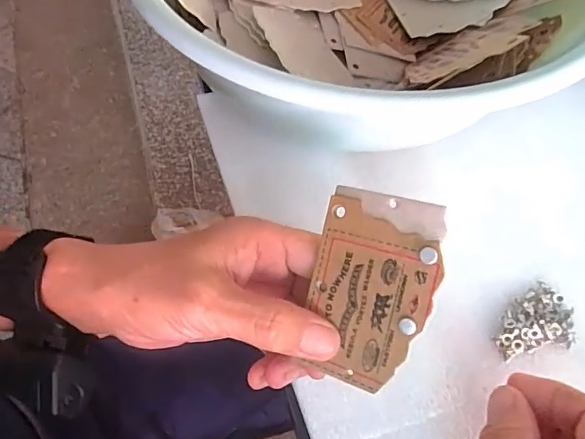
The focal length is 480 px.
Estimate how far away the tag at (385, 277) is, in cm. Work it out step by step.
Edges: (398, 196), (355, 387)
Physical span ~ 8.6 cm
Span in the image = sqrt((398 - 355)**2 + (387 - 196)**2) = 196 px
Distance = focal length * physical span / span in the image = 480 * 8.6 / 196 = 21.1 cm
